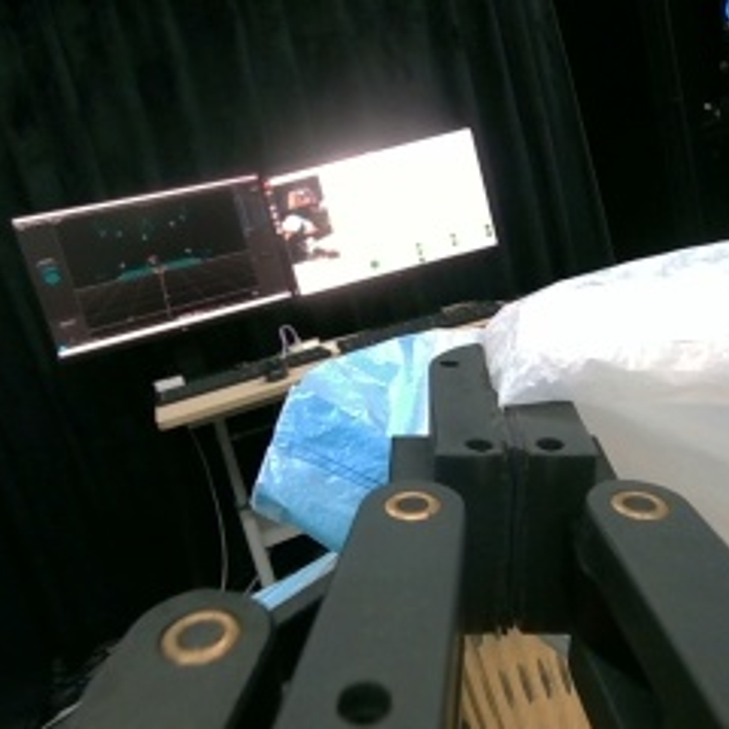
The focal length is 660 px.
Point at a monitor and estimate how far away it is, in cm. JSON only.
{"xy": [147, 265], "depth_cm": 163.9}
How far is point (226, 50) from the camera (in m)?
1.89
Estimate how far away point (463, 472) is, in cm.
8.2
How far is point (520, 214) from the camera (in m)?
2.23
